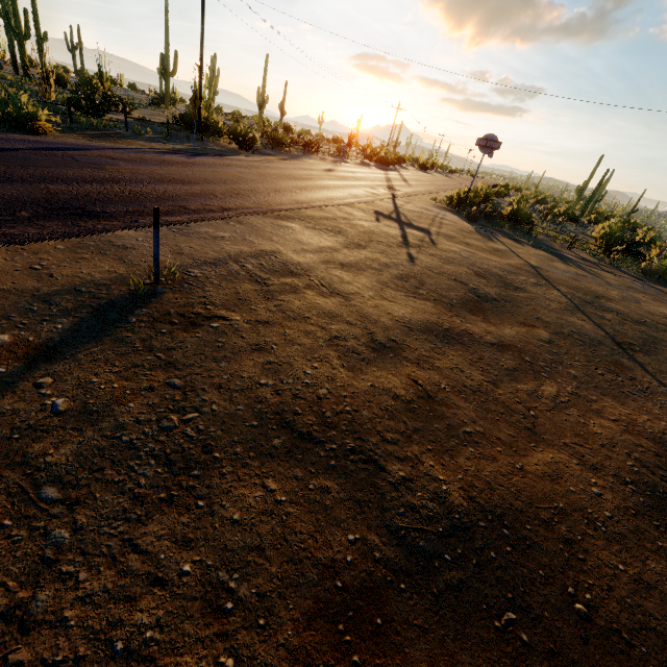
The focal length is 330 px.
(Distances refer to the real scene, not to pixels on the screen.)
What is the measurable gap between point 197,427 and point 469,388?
12.5 feet

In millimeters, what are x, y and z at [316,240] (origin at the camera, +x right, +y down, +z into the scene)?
(-465, -2524, 9023)

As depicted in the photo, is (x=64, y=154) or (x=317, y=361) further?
(x=64, y=154)

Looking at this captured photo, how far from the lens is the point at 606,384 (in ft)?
21.0

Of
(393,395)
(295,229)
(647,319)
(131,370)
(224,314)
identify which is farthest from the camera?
(647,319)

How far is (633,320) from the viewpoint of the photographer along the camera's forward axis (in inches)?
406

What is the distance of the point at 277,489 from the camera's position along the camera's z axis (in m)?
2.81

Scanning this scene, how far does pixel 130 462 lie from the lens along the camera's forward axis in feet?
8.70

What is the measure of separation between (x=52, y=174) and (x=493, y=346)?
10782 millimetres

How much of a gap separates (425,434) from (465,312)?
176 inches

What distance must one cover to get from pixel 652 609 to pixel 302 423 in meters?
3.47

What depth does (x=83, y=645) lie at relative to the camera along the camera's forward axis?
5.85 ft

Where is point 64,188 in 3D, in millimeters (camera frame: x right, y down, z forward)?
(-5951, -3212, 7367)

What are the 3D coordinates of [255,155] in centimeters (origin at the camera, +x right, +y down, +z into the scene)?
(-513, -1175, 2205)

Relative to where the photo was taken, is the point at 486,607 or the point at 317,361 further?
the point at 317,361

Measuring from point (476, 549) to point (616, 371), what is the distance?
639cm

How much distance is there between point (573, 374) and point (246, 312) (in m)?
6.15

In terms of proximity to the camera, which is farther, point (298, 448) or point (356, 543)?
point (298, 448)

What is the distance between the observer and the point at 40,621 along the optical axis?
5.92 feet

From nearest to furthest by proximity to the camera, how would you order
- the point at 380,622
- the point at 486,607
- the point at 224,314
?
1. the point at 380,622
2. the point at 486,607
3. the point at 224,314

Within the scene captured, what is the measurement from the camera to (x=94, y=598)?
1.94 m

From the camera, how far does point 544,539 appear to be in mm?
3166

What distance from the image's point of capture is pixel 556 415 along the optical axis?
5.06 m
